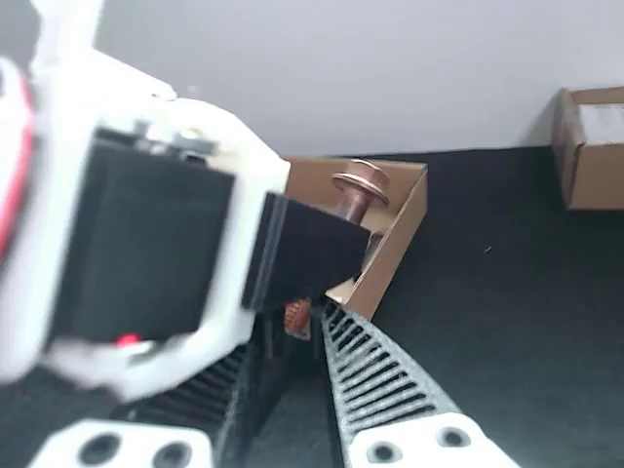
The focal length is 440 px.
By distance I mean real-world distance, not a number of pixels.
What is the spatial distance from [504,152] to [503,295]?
0.207 metres

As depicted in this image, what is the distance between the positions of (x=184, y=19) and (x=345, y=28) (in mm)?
163

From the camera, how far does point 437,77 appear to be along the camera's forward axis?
406mm

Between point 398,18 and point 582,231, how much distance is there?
0.230 m

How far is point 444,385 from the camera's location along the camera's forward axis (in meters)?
0.231

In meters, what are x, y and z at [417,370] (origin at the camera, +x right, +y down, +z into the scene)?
(0.023, 0.030, 0.095)

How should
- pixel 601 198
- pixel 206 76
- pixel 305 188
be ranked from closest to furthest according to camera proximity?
pixel 601 198 → pixel 305 188 → pixel 206 76

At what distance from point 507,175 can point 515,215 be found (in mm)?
69

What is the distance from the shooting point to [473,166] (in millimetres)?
423

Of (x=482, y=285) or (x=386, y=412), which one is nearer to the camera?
(x=386, y=412)

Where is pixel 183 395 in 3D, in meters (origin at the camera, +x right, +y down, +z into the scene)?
(-0.025, 0.033, 0.089)

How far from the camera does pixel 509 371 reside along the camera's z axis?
0.748 ft

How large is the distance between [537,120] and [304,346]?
0.298 meters

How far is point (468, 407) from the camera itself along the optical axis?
0.712ft

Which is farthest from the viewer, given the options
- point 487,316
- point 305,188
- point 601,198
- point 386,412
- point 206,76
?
point 206,76

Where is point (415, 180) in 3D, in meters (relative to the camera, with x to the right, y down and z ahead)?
(0.081, -0.036, 0.335)

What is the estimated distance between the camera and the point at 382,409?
86mm

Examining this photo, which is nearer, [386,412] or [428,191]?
[386,412]

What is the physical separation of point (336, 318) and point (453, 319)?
0.562ft

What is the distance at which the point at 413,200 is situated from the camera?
32.4 centimetres

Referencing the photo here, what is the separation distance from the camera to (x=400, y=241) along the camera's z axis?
0.310 m

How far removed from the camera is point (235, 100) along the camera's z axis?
0.478m

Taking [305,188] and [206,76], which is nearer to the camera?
[305,188]
